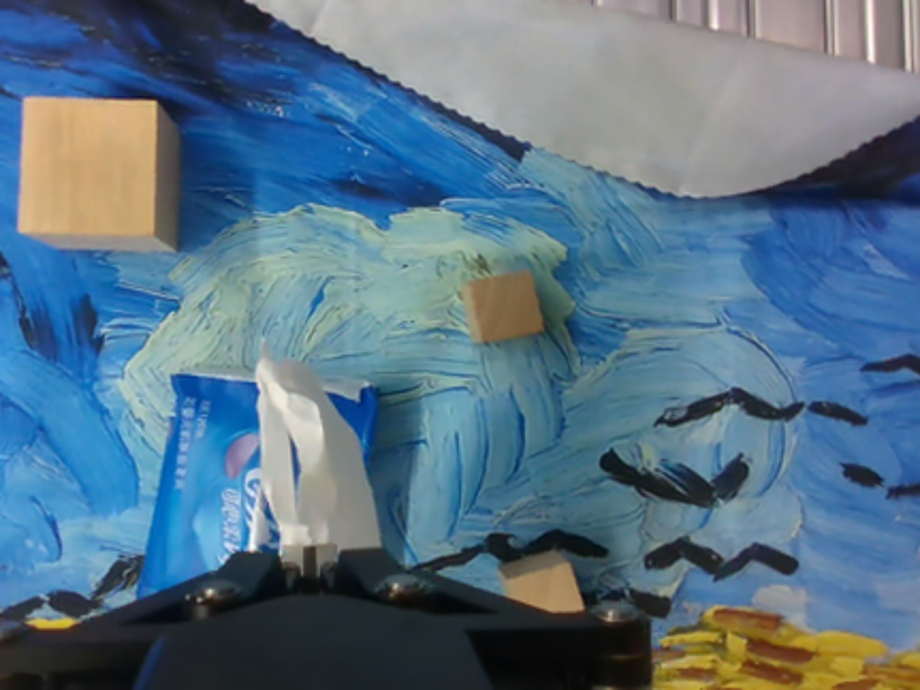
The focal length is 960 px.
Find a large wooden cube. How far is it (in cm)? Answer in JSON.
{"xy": [99, 144], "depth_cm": 41.0}
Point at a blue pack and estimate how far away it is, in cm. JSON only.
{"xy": [208, 479], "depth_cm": 40.6}
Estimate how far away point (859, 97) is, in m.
0.460
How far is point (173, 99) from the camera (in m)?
0.467
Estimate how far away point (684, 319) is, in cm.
46.2
